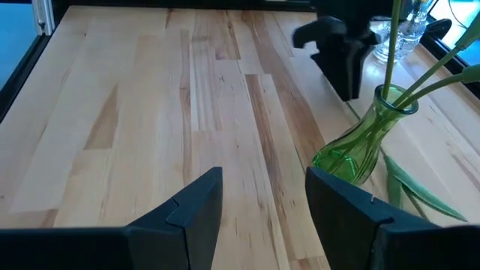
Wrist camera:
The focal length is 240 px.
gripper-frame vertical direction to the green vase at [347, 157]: down
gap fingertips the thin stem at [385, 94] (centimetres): 16
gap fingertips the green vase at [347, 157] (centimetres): 18
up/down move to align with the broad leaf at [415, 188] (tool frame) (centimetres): down by 11
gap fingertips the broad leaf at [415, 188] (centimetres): 28
